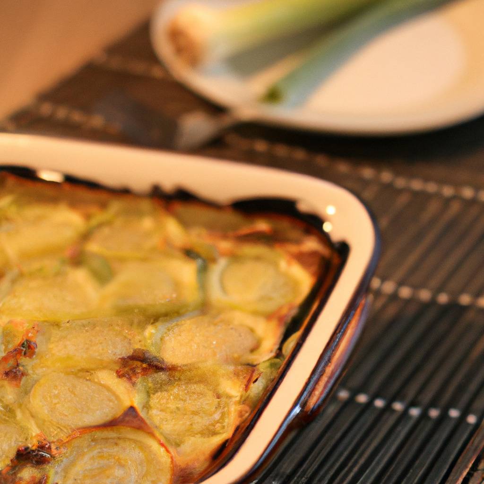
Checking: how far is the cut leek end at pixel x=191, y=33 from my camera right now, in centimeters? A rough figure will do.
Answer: 50 centimeters
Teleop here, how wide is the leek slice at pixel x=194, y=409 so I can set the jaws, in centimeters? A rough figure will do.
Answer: 3 centimeters
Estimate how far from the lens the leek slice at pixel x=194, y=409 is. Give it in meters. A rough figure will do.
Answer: 0.30 meters
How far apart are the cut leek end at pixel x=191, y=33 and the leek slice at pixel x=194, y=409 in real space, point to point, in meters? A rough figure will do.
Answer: 0.27 meters
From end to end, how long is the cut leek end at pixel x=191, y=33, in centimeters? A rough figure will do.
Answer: 3 centimeters
